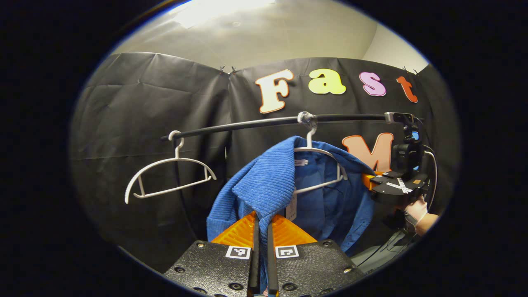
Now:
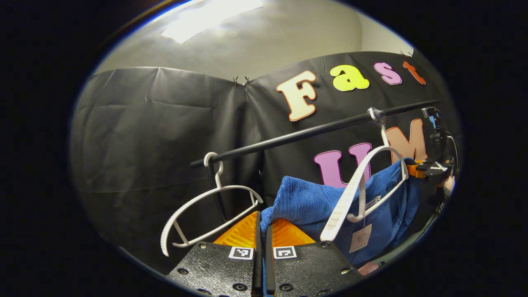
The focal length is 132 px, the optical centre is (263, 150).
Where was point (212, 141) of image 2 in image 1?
[186, 121]
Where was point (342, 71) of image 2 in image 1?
[322, 75]
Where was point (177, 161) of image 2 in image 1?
[154, 135]
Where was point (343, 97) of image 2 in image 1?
[314, 99]
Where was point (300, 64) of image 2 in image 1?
[286, 62]
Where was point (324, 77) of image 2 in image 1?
[302, 77]
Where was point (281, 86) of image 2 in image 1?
[260, 80]
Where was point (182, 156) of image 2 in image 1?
[158, 131]
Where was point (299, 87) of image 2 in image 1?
[275, 84]
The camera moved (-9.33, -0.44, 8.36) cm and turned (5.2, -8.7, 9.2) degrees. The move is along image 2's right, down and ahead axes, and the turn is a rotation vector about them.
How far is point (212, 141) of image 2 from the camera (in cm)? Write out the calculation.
Match in image 1: (186, 121)
Lens distortion: too large to triangulate
Depth ≈ 55.1 cm
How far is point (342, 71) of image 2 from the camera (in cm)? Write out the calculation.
Match in image 1: (322, 75)
Lens distortion: too large to triangulate
Depth ≈ 55.2 cm
